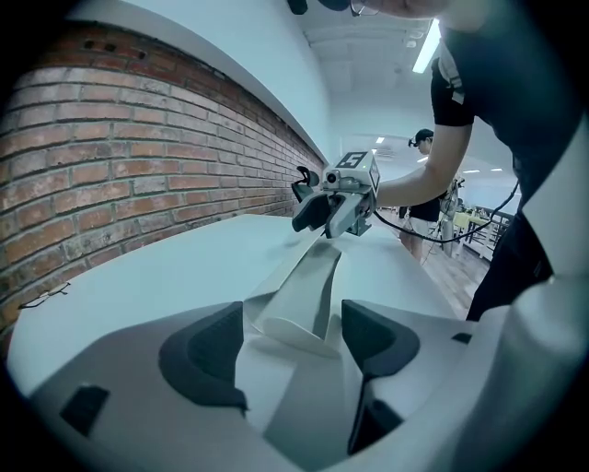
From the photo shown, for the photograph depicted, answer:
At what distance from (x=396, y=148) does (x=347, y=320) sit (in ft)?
12.222

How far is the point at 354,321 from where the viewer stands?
7.1 cm

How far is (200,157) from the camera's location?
0.456 metres

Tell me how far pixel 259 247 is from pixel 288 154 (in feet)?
3.931

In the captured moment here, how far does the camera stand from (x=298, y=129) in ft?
3.523

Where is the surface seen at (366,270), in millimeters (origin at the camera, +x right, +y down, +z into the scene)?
(113, 54, 202)

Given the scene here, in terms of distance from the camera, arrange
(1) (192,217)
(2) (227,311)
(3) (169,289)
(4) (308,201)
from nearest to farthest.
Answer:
(2) (227,311), (3) (169,289), (4) (308,201), (1) (192,217)

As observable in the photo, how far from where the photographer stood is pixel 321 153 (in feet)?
6.184

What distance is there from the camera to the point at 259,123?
73.3 centimetres

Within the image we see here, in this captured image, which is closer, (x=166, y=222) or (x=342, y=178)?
(x=342, y=178)

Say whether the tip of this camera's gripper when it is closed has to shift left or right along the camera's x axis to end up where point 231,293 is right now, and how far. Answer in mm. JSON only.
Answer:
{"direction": "left", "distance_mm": 85}

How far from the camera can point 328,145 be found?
2255 mm

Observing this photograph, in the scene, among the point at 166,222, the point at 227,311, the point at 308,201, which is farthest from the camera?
the point at 166,222

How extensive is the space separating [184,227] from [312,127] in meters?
1.596

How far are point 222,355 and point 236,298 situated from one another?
9.7cm

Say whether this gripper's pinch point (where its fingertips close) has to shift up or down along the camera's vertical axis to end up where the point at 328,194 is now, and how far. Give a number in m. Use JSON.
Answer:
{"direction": "up", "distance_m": 0.131}

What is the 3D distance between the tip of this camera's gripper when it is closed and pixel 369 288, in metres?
0.104

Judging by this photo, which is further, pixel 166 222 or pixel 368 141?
pixel 368 141

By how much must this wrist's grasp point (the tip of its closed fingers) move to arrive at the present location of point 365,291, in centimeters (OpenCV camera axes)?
(8.1, 1.6, 4.6)

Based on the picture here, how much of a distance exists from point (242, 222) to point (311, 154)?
1798mm

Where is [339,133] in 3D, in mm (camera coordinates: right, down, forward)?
(911, -2134, 2402)

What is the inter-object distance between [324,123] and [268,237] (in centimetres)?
240.0

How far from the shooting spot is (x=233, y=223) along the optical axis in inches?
18.87

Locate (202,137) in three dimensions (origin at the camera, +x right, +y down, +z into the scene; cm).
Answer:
(-38.2, -40.8, 43.7)

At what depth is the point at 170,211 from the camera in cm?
39.1

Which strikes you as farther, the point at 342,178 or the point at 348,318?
the point at 342,178

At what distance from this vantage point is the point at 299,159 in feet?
4.732
